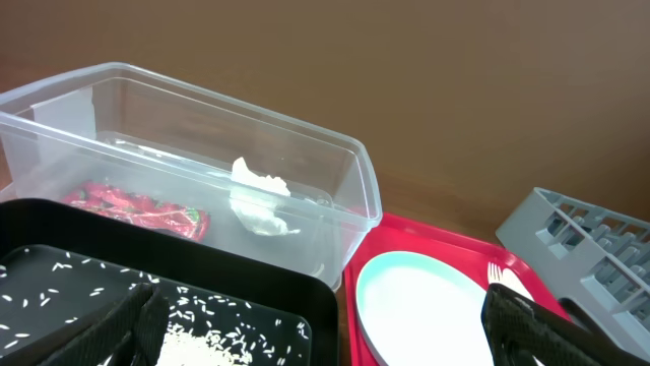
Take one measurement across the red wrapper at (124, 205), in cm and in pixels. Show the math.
Actual size ≈ 12.6 cm
Edges: (73, 192), (207, 228)
Apparent size = √((207 - 73)² + (228 - 192)²) = 139 px
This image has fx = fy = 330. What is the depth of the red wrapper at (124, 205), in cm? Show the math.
Depth = focal length × actual size / apparent size = 330 × 12.6 / 139 = 29.9 cm
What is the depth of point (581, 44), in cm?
54.4
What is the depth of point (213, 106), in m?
0.402
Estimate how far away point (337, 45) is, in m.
0.537
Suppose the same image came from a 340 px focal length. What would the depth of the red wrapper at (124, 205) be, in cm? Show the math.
Depth = focal length × actual size / apparent size = 340 × 12.6 / 139 = 30.8 cm
